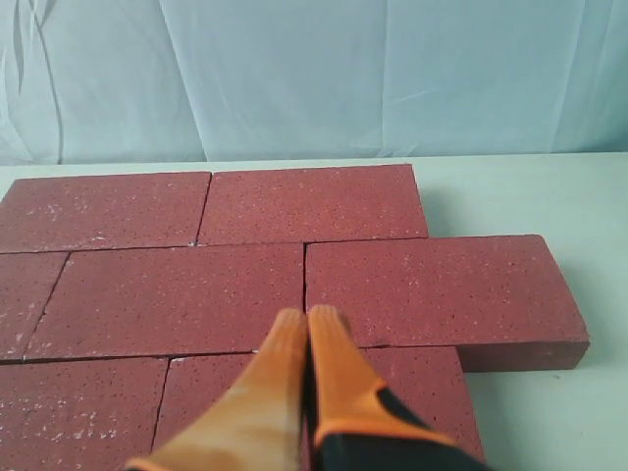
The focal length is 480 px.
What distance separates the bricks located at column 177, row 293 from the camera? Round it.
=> approx. 0.45 meters
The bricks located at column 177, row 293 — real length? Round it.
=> approx. 0.24 meters
